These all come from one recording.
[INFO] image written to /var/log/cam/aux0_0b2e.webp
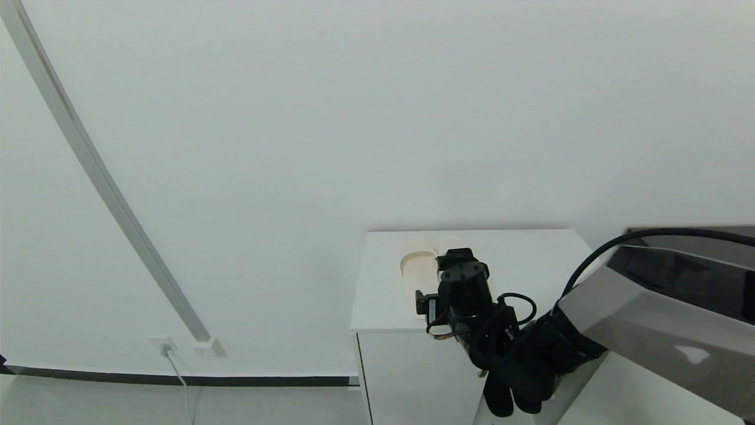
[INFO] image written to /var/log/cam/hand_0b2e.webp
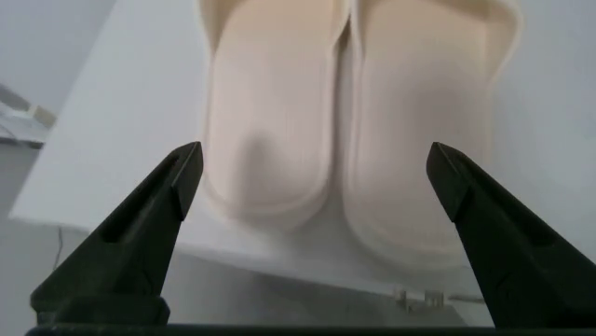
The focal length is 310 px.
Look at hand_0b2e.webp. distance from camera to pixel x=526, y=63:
18 cm.
